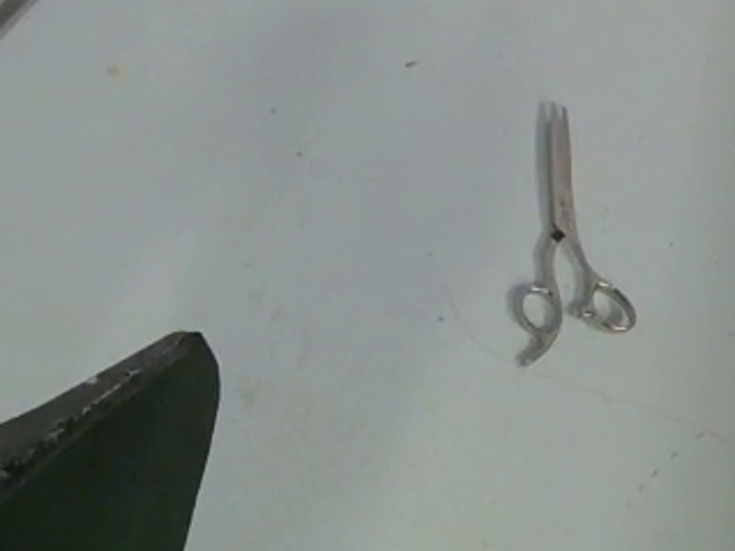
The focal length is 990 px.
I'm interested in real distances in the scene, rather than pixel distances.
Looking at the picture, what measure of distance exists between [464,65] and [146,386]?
44.3 cm

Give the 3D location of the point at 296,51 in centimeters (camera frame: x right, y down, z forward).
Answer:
(-3.5, -11.5, 51.4)

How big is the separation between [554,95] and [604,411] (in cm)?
19.5

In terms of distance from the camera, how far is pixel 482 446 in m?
0.418

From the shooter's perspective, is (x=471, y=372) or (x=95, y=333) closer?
(x=95, y=333)

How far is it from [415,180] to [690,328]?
15.5 centimetres

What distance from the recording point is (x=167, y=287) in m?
0.423

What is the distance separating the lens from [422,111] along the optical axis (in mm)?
515

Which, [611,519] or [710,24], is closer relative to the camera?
[611,519]

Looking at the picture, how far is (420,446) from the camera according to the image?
41.2cm

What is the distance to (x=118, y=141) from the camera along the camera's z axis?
1.497ft

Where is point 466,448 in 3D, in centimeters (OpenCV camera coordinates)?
(4.3, 7.2, 41.6)

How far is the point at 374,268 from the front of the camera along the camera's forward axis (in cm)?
45.4

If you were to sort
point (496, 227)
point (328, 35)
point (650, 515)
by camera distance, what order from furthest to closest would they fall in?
1. point (328, 35)
2. point (496, 227)
3. point (650, 515)

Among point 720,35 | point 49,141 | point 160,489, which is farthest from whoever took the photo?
point 720,35

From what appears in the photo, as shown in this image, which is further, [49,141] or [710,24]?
[710,24]

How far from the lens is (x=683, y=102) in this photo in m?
0.578

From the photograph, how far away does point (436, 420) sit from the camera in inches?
16.51

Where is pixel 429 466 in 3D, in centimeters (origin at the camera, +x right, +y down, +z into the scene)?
(2.7, 7.7, 40.7)

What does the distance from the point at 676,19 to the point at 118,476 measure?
584 millimetres

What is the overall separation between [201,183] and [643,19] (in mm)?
319

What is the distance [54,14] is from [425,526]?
0.294 m

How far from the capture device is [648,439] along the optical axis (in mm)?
441
